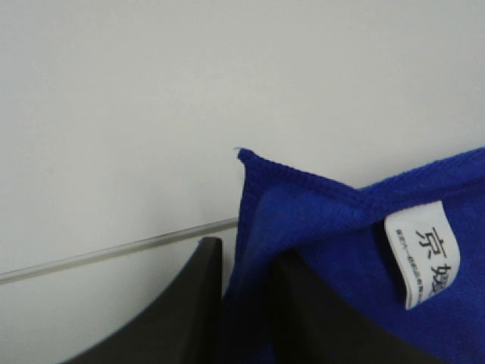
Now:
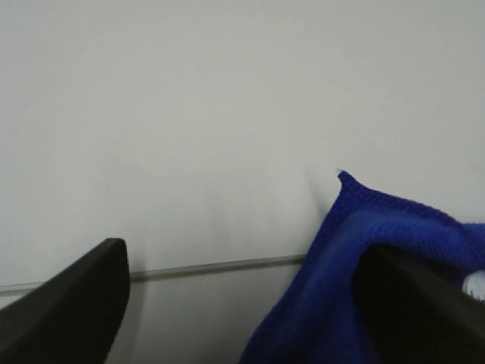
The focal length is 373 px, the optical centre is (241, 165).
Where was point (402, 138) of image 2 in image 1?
[376, 81]
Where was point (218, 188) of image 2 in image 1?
[184, 160]
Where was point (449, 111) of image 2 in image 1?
[425, 47]
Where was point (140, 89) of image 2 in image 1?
[95, 70]
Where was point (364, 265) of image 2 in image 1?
on the gripper
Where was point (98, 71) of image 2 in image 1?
[49, 57]
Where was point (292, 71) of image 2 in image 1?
[255, 29]
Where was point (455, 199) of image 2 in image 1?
[436, 137]
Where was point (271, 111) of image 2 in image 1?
[236, 73]
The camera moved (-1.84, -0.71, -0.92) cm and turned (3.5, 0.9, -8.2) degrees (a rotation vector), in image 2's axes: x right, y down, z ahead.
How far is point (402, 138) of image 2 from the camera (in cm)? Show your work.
In image 1: (376, 81)
Lens distortion: small
With the camera's turn undone = (376, 81) rotated by (-3.5, -0.9, 8.2) degrees = (377, 124)
Disparity in x = 377 - 402 = -25 px
Pixels from centre = 377 - 241 = 136 px
Depth = (focal length * move right - pixels from centre * move ahead) / disparity = (373 * (-1.84) - 136 * (-0.92)) / (-25) = (-686.32 - (-125.12)) / (-25) = -561.2 / (-25) = 22.4 cm
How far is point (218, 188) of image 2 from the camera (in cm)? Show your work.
In image 1: (184, 160)
Lens distortion: small
With the camera's turn undone = (184, 160) rotated by (-3.5, -0.9, 8.2) degrees = (178, 174)
Disparity in x = 178 - 218 = -40 px
Pixels from centre = 178 - 241 = -63 px
Depth = (focal length * move right - pixels from centre * move ahead) / disparity = (373 * (-1.84) - (-63) * (-0.92)) / (-40) = (-686.32 - 57.96) / (-40) = -744.28 / (-40) = 18.6 cm
